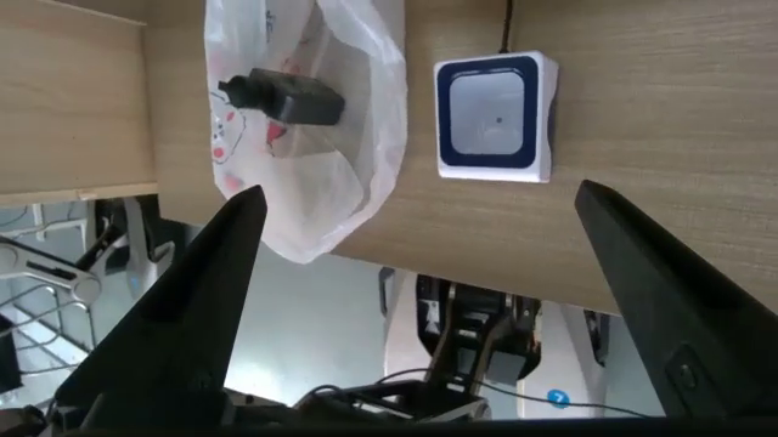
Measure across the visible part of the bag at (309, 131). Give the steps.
Real size ≈ 21.2 cm
Edge pixels: (212, 131), (406, 131)
Size in the image = 406 - 212 = 194 px
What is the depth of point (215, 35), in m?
0.39
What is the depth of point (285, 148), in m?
0.53
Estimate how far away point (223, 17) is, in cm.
37.8
